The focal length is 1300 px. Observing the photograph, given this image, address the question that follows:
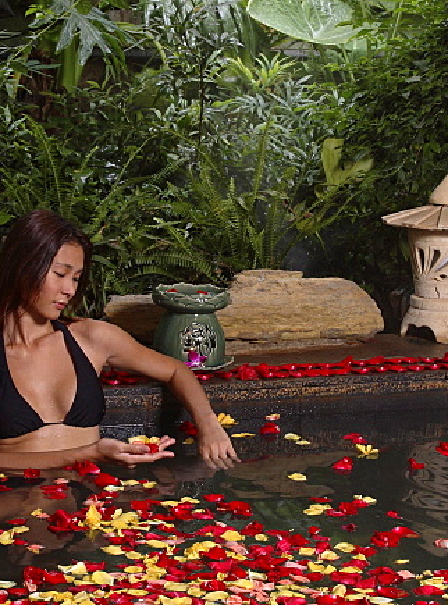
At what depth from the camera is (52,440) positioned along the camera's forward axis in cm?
444

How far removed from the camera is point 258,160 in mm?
6872

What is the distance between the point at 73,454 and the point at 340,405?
1.36 metres

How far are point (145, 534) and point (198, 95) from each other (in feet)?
13.3

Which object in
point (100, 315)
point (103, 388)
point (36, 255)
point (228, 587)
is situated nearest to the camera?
point (228, 587)

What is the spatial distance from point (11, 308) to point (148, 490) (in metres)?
0.76

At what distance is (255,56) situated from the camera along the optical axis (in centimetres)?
842

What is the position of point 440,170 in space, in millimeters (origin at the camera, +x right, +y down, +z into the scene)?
(1133, -692, 6749)

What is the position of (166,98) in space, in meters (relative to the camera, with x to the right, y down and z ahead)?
(-0.33, -1.19, 7.53)

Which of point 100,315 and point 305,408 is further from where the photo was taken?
point 100,315

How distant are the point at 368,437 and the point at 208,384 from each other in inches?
26.5

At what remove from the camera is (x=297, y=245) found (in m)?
7.65

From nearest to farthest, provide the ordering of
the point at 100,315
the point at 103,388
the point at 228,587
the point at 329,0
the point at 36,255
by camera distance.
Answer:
the point at 228,587
the point at 36,255
the point at 103,388
the point at 100,315
the point at 329,0

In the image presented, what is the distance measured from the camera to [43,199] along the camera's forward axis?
6.92m

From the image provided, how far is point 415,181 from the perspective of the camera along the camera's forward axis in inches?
266

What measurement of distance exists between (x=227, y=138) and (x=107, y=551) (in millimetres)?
3899

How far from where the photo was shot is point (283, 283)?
19.9 feet

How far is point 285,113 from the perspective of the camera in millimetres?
7461

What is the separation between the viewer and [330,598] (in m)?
3.42

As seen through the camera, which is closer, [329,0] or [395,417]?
[395,417]

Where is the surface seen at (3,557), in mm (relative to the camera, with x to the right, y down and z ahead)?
(-627, 725, 3753)

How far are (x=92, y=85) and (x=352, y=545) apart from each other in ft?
14.0

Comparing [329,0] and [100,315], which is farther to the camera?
[329,0]
